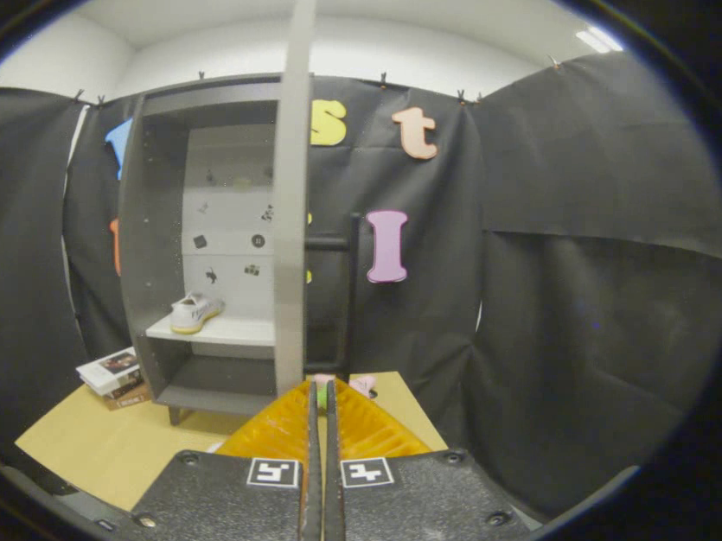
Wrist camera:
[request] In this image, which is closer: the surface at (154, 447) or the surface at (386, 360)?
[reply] the surface at (154, 447)
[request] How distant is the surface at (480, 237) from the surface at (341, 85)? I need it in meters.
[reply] 0.771 m
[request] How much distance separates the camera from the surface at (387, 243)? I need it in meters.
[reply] 0.861 m
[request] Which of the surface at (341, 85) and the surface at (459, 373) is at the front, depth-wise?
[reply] the surface at (341, 85)
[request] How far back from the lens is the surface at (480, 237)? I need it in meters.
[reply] 0.955 m
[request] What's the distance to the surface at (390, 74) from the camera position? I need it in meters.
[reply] 0.818 m
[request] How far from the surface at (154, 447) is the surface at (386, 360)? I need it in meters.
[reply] 0.794 m
